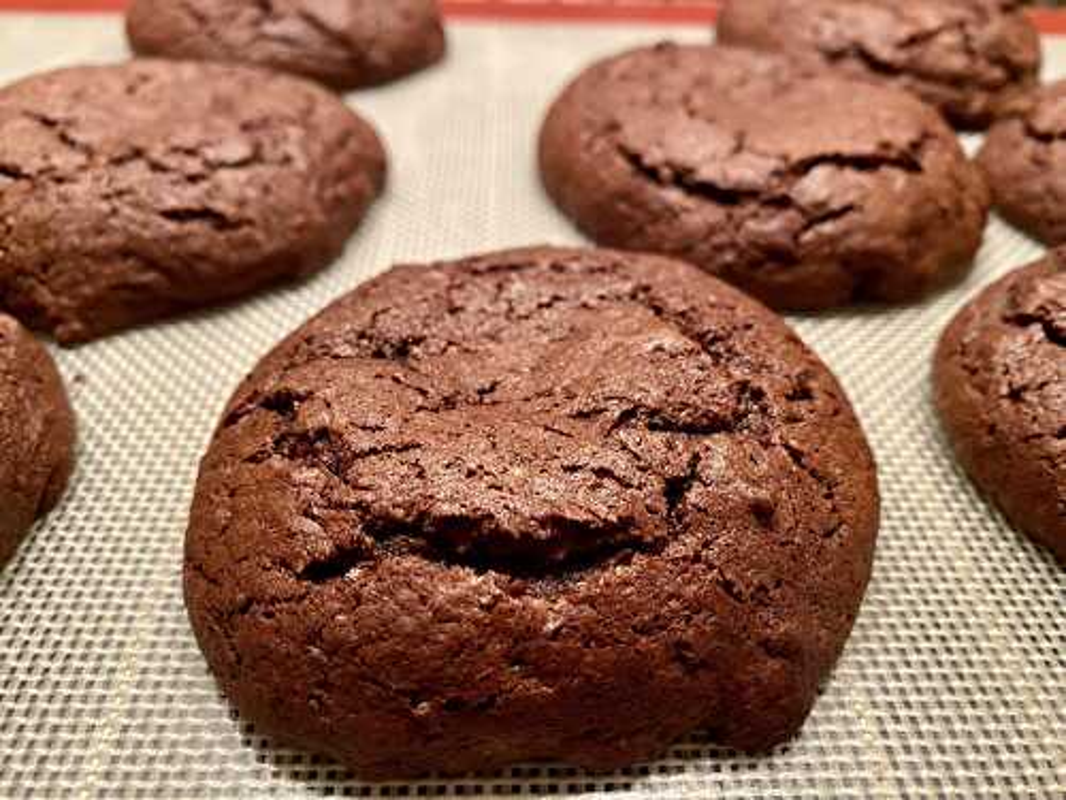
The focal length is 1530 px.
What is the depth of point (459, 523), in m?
0.157
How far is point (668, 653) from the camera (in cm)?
15.8
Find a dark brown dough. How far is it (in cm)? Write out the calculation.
Location: (531, 517)
Edges: (186, 555), (870, 485)
Span in the image = √((870 - 186)² + (555 - 485)²) = 688 px
Actual span ≈ 7.3 cm
Distance = focal length × actual span / span in the image = 1530 × 7.3 / 688 = 16.2 cm
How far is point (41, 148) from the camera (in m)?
0.214
